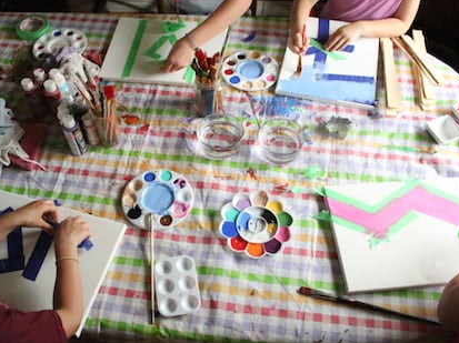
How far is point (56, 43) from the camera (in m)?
1.342
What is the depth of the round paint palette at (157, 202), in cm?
103.5
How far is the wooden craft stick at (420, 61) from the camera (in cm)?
128.3
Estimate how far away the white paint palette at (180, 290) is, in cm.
90.9
